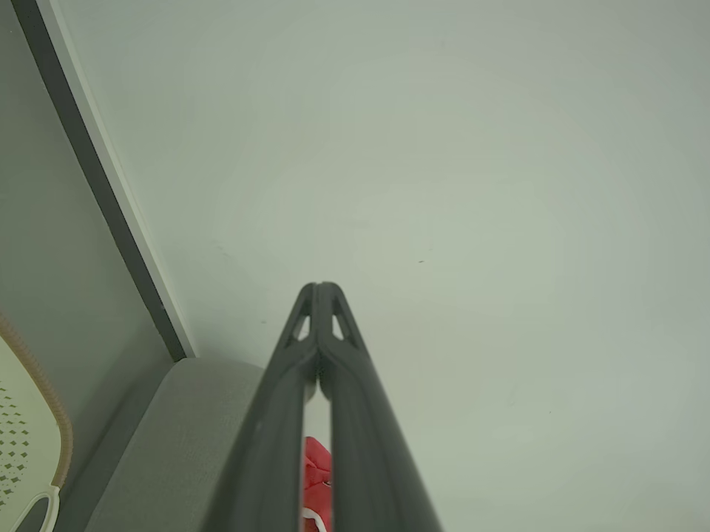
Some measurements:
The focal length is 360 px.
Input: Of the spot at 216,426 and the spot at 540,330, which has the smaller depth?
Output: It's the spot at 216,426.
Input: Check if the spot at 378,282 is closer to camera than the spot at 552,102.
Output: no
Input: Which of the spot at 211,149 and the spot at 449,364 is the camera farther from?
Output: The spot at 449,364, by depth.
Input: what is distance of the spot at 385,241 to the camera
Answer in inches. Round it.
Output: 26 in.
